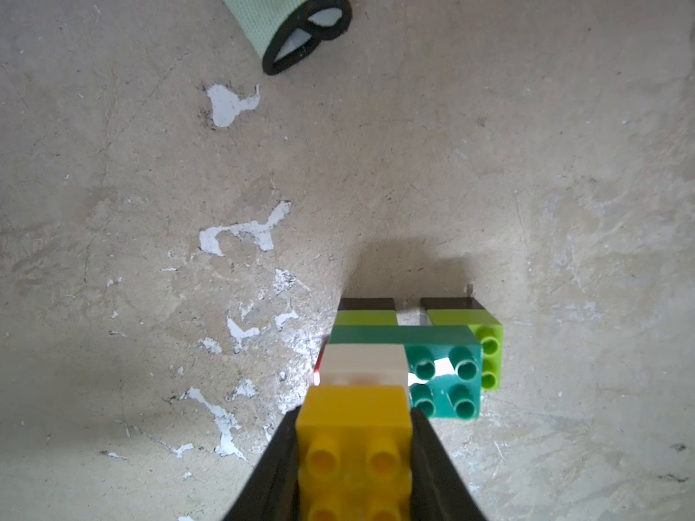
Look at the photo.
[INFO] depth to the spot at pixel (179,422): 204 mm
[INFO] the spot at pixel (51,108) depth from viewpoint: 171 mm
[INFO] the spot at pixel (552,68) depth value: 149 mm
[INFO] Distance (the spot at pixel (552,68), the spot at pixel (306,381)): 215 mm
[INFO] the spot at pixel (499,470) camera distance: 192 mm
[INFO] the spot at pixel (425,286) ↔ the spot at pixel (179,422) distance: 187 mm
